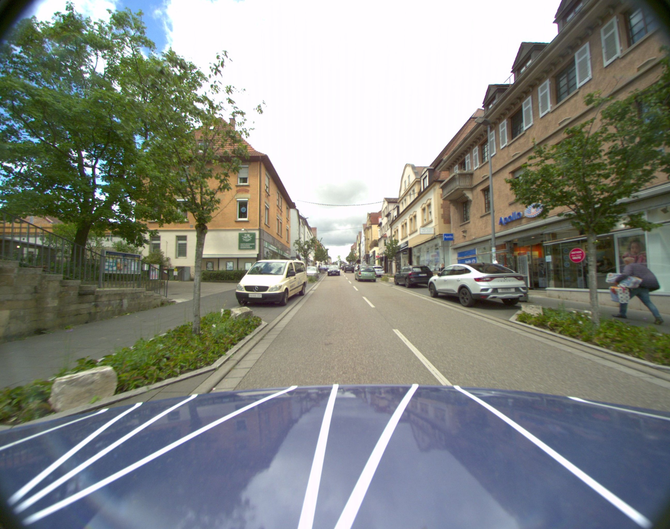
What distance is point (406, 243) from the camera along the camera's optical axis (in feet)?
99.2

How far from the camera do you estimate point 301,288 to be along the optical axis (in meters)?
11.9

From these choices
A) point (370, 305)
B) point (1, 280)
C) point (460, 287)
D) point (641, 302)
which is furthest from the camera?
point (370, 305)

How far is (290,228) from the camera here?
33708mm

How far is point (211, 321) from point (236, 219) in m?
16.7

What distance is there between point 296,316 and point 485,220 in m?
13.0

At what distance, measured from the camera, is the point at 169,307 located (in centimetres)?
912

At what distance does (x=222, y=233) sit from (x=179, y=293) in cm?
849

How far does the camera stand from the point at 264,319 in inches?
294

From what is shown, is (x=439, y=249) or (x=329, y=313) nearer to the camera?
(x=329, y=313)

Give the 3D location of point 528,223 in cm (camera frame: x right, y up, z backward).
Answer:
(911, 209, -1113)

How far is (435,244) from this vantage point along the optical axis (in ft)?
74.8

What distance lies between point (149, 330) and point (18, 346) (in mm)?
2072

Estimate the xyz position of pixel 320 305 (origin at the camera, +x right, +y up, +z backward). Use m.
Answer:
(-0.68, -1.63, -10.12)

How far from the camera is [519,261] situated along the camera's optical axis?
12.4 metres

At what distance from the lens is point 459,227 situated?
57.0 ft

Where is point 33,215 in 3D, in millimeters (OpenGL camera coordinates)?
(-11786, 2008, -9174)

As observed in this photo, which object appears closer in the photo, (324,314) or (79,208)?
(324,314)

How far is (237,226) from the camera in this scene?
67.7 ft

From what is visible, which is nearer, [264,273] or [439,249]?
[264,273]

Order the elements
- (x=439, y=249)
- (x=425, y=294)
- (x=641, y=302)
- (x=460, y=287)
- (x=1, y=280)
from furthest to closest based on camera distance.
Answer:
(x=439, y=249) > (x=425, y=294) > (x=460, y=287) > (x=641, y=302) > (x=1, y=280)

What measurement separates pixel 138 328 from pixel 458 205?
62.7ft

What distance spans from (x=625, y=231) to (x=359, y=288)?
12.9m
